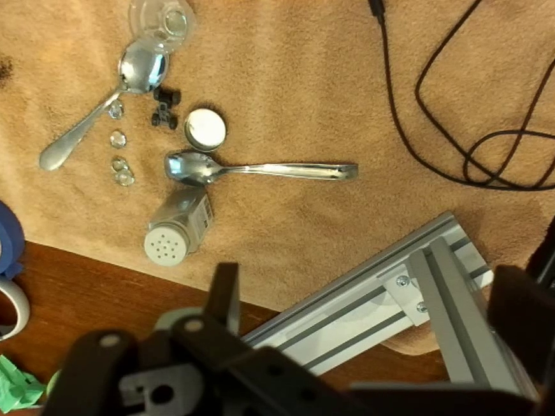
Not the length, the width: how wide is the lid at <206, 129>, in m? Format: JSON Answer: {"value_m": 0.044}
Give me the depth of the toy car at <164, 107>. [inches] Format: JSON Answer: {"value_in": 18.3}
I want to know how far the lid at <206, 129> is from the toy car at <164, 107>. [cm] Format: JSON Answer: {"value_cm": 4.5}
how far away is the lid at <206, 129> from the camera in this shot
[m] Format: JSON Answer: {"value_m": 0.481}
